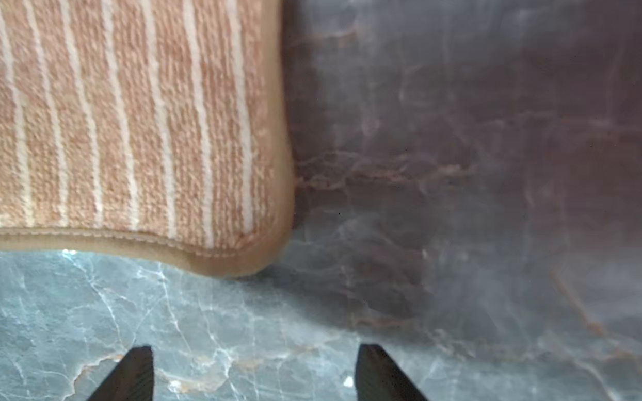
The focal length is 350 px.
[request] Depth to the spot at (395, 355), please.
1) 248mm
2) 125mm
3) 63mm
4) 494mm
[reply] 2)
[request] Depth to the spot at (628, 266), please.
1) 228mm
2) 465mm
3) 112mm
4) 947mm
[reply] 3)
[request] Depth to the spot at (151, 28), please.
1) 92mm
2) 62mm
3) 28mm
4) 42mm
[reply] 1)
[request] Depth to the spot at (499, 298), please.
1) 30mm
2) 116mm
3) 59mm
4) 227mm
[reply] 2)
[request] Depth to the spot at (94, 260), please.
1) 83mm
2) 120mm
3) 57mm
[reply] 2)
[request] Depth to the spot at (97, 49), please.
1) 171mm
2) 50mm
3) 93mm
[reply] 3)
